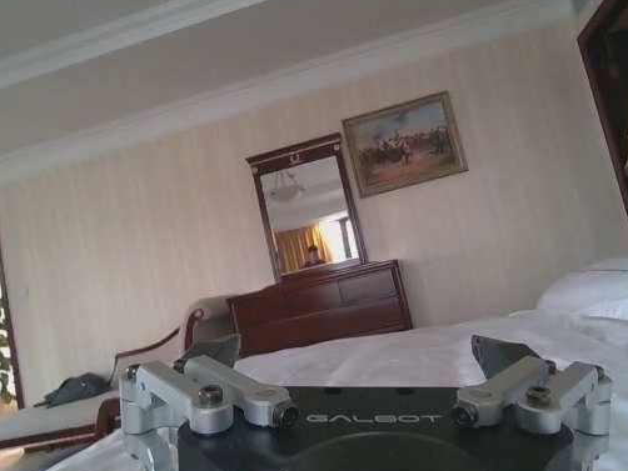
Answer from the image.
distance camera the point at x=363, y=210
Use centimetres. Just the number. 343.4
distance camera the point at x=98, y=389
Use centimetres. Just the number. 353.4
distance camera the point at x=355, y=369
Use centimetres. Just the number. 102.9
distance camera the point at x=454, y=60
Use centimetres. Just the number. 335.7
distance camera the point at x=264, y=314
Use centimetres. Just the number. 310.5
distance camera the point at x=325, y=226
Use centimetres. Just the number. 346.1
